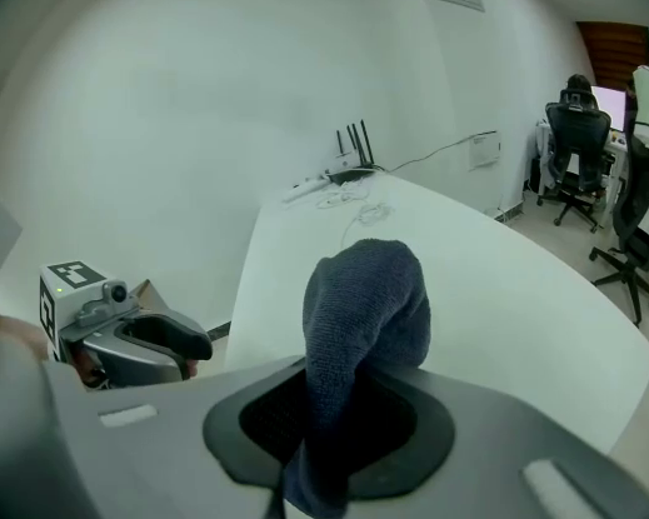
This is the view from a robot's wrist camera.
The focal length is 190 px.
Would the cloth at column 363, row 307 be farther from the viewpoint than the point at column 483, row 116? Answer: no
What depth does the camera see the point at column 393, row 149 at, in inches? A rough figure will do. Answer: About 35 in from the camera.
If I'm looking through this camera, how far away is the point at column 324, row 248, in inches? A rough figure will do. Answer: Maybe 18 in.
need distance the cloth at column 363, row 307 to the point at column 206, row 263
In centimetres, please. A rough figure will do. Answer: The distance is about 125 cm.
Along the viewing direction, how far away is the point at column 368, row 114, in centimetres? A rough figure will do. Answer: It's roughly 83 cm from the lens.
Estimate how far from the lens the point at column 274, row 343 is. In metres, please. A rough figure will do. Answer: The point at column 274, row 343 sits about 0.29 m away.
